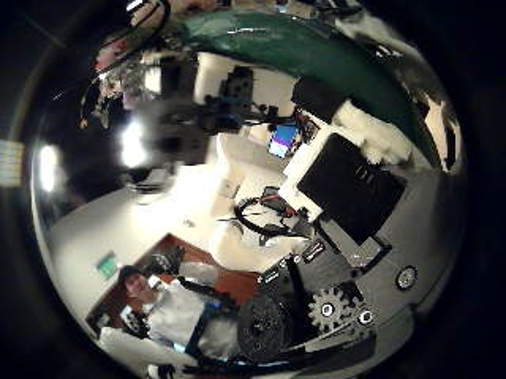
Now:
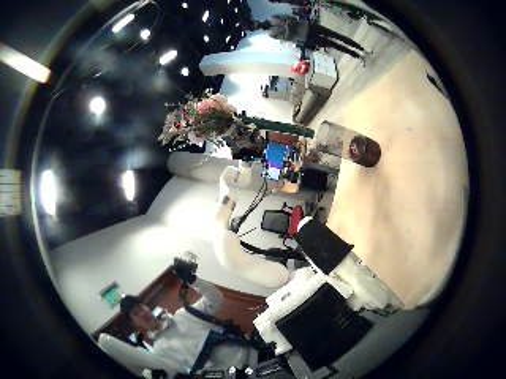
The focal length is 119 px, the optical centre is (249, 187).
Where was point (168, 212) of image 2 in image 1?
[168, 180]
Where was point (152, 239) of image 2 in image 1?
[151, 206]
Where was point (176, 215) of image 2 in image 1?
[176, 183]
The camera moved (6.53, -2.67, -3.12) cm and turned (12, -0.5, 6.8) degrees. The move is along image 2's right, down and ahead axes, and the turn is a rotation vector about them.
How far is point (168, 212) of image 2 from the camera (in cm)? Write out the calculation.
Same point in image 1: (168, 180)
Lens distortion: too large to triangulate
Depth by eye: about 217.2 cm
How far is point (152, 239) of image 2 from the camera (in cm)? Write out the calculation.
Same point in image 1: (151, 206)
Lens distortion: too large to triangulate
Depth by eye: about 159.6 cm
